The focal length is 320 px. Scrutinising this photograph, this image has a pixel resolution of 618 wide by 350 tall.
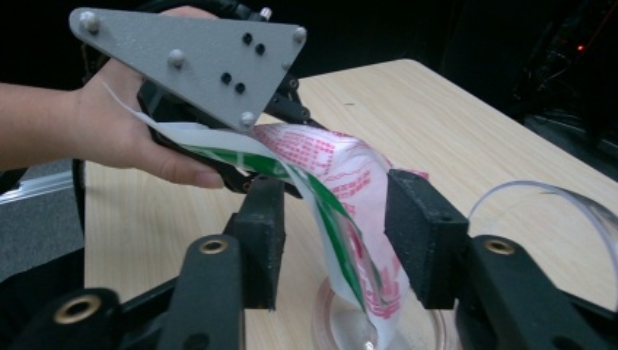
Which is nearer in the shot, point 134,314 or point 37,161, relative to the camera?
point 134,314

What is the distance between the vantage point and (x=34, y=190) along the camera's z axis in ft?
3.79

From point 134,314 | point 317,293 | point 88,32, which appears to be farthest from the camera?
point 317,293

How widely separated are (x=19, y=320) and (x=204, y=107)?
34.6cm

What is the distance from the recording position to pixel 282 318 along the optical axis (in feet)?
0.87

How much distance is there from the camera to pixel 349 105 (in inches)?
20.14

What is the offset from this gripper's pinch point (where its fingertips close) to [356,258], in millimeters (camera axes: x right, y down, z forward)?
(14, 33, 37)

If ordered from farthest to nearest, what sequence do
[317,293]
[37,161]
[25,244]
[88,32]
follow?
1. [25,244]
2. [317,293]
3. [37,161]
4. [88,32]

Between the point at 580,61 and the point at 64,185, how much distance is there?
95.71 inches

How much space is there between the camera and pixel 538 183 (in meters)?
0.38

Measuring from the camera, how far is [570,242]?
0.33 meters

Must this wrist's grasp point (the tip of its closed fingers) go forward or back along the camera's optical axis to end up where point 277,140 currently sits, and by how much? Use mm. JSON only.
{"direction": "forward", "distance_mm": 58}

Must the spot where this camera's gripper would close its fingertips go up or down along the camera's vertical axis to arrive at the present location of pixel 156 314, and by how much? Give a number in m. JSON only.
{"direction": "down", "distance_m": 0.022}

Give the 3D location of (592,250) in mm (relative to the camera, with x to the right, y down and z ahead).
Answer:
(295, 78, 327)

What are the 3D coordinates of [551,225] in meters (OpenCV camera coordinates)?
(0.270, 0.056, 0.348)

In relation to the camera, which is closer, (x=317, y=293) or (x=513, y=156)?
(x=317, y=293)

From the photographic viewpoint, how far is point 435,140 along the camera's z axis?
0.45 m

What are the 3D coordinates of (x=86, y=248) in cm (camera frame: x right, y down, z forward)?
(-21.5, 7.2, 30.5)

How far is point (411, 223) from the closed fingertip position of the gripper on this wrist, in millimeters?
36

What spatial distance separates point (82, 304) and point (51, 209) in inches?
53.47

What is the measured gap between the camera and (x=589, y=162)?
136.2 cm

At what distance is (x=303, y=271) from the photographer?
29.7cm

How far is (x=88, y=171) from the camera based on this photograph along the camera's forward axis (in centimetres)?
38.0

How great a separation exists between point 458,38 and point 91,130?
5.063 ft

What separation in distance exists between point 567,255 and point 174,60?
1.297ft

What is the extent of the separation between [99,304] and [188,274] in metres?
0.02

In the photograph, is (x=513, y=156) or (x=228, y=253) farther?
(x=513, y=156)
